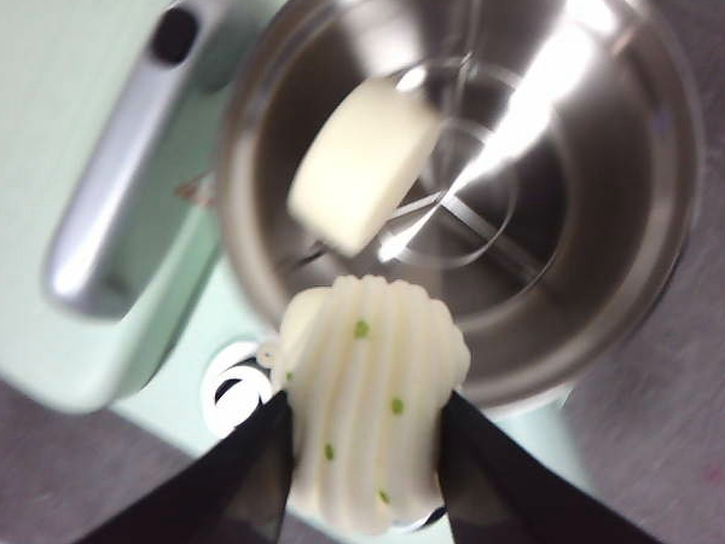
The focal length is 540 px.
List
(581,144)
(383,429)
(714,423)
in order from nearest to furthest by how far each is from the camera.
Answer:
(383,429)
(581,144)
(714,423)

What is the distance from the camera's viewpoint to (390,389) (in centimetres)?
11.0

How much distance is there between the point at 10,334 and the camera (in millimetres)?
256

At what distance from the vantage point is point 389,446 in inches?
4.22

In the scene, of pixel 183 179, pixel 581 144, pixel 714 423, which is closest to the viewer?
pixel 581 144

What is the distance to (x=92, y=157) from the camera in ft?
0.699

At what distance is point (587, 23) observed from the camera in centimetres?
17.6

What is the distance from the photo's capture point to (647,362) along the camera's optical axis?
0.302 m

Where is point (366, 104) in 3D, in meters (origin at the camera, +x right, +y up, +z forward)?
(0.001, 0.058, 0.189)

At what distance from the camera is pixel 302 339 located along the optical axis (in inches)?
4.63

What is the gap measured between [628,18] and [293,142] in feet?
0.372

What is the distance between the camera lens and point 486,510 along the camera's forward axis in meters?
0.085

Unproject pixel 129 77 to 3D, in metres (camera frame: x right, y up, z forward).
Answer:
(-0.089, 0.075, 0.210)

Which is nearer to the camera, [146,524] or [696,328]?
[146,524]

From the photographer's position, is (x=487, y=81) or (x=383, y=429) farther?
(x=487, y=81)

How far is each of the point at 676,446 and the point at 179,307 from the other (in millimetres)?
275

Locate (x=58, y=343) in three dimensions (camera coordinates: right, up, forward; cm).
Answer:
(-14.1, -3.3, 25.3)

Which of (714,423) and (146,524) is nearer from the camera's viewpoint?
(146,524)

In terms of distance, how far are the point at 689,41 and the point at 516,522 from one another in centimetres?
31.8

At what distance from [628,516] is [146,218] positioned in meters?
0.296

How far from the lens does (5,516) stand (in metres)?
0.353

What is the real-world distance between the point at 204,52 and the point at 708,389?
0.302m

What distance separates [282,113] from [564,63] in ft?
0.333
